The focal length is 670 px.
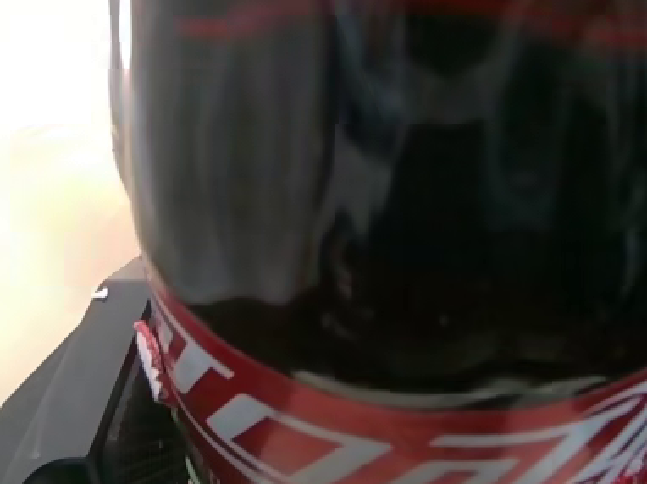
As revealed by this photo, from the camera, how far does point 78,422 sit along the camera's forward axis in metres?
0.062

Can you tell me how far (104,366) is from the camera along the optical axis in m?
0.067

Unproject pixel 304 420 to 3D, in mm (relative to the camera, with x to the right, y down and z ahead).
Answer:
(-2, 15, 57)

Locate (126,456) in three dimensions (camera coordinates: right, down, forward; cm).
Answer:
(-1.8, 2.0, 6.3)

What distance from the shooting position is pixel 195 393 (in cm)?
6.2

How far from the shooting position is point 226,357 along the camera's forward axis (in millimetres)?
58

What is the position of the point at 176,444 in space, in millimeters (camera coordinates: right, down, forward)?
(-16, 22, 73)

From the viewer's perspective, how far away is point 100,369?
0.067m

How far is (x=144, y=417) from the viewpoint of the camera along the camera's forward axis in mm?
67

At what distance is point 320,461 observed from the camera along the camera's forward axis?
0.191 ft

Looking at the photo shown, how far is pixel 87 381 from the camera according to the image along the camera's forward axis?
66mm

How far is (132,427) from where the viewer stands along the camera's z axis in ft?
0.211
